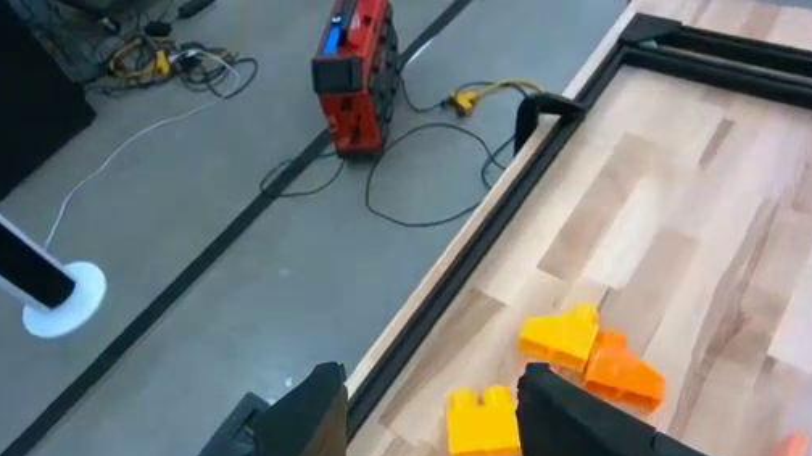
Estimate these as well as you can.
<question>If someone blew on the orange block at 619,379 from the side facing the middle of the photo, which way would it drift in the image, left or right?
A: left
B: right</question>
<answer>B</answer>
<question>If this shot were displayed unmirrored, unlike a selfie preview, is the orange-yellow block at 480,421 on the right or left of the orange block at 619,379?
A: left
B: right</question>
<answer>A</answer>
